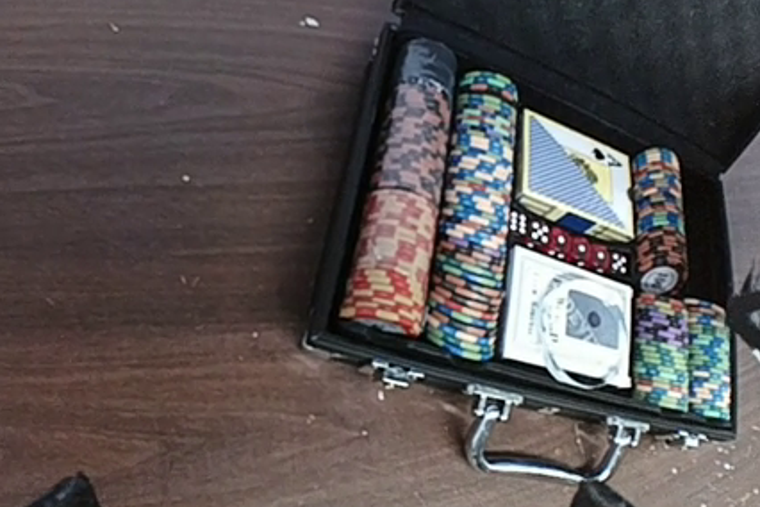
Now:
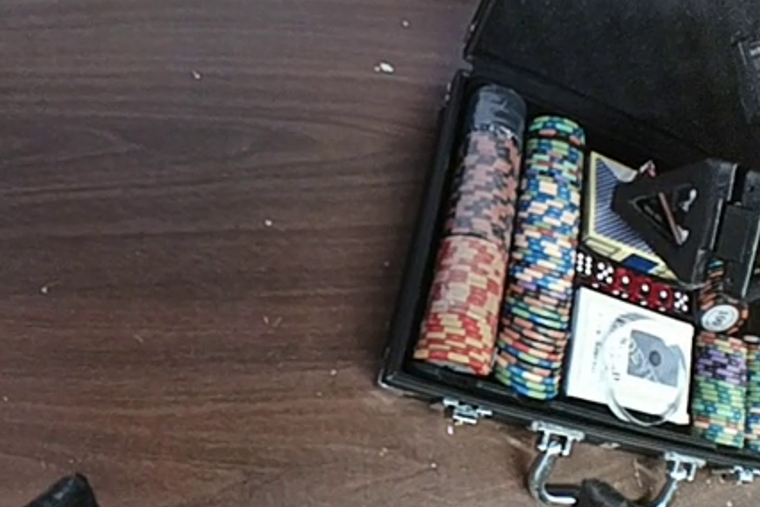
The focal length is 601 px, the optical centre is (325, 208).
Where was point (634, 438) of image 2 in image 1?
[575, 402]
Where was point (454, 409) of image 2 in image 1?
[384, 372]
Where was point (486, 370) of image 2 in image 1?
[417, 329]
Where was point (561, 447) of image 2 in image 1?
[498, 411]
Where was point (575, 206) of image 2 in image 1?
[508, 162]
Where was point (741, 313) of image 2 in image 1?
[681, 275]
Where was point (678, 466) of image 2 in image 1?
[622, 431]
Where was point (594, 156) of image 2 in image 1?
[528, 113]
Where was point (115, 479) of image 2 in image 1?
[26, 453]
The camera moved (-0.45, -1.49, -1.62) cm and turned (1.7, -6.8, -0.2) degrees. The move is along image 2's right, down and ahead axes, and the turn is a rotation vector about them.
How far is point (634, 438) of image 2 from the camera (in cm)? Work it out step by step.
In image 1: (575, 402)
Lens distortion: too large to triangulate
Depth: about 28.7 cm
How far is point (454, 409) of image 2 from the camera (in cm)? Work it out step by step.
In image 1: (384, 372)
Lens distortion: too large to triangulate
Depth: about 28.0 cm
